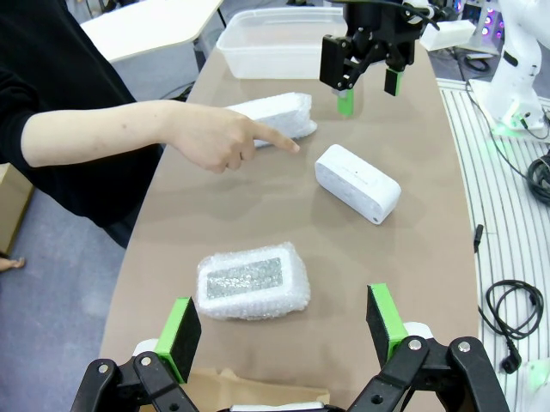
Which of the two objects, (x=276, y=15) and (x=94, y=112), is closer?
(x=94, y=112)

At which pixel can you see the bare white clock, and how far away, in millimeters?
[357,181], 446 millimeters

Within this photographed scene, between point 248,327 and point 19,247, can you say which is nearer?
point 248,327

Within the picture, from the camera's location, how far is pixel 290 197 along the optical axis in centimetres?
53.1

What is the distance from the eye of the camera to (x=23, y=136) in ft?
1.200

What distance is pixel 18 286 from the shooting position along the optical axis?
1613mm

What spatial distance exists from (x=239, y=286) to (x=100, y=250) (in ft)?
5.244

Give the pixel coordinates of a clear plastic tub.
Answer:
(275, 39)

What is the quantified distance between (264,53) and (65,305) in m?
1.774

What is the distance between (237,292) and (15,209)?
2.416 metres

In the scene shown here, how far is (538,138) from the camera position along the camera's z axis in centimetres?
67.0

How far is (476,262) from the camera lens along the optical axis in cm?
55.3

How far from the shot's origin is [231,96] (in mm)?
682

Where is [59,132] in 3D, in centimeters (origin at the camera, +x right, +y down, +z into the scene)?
(-31.7, -11.4, 36.5)

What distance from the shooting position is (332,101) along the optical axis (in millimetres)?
632

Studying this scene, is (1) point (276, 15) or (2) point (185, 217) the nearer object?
(2) point (185, 217)

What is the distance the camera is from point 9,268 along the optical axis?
1697mm

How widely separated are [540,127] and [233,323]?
962 millimetres

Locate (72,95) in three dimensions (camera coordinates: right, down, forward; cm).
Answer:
(-40.3, -22.7, 49.0)
